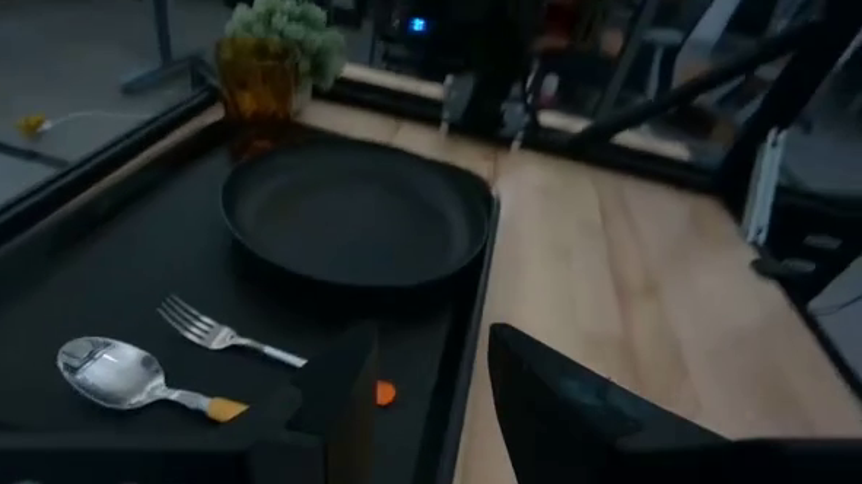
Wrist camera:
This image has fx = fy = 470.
Prompt: How far must you still advance to be level with the spoon at 111,371 (centimeters)? Number only.
Response: 16.0

Prompt: sideways move needed to align with the fork at 202,330 (centimeters)? Number only. Count right as positive.
Response: -15.8

Prompt: Vertically, in the gripper's view, how far is the spoon at 111,371 from the jaws' center line (centimeters)? Number only. Positive means up.
Response: -10.9

Prompt: Please report the left/right offset of the spoon at 111,371 from the gripper. I need it in centimeters. Number only. Positive means right.
Response: -19.3

